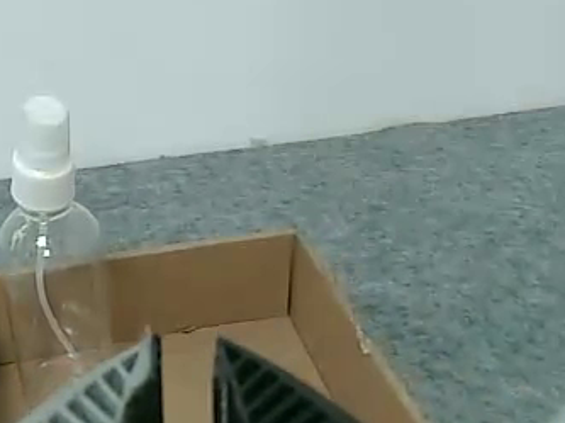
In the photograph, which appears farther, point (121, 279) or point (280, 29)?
point (280, 29)

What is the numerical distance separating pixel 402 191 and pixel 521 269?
94 mm

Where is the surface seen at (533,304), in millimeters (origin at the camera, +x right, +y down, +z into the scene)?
(139, 52, 433)

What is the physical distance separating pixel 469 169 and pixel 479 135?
0.046m

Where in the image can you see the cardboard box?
(197, 282)

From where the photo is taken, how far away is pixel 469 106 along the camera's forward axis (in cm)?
61.2

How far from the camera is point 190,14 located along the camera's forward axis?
49.8 centimetres

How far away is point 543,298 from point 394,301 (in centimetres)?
8.5

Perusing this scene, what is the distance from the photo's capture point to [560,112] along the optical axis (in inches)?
23.69

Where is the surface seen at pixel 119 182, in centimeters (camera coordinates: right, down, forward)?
(-11.0, -1.9, 51.1)

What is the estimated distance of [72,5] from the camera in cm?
47.1

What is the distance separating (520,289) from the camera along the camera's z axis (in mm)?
441

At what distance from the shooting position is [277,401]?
108mm

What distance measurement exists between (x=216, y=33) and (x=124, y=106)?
8.0 centimetres

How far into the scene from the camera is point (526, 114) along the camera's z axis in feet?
1.963

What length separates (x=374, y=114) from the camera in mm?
588

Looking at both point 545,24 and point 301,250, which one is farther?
point 545,24

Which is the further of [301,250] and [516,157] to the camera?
[516,157]
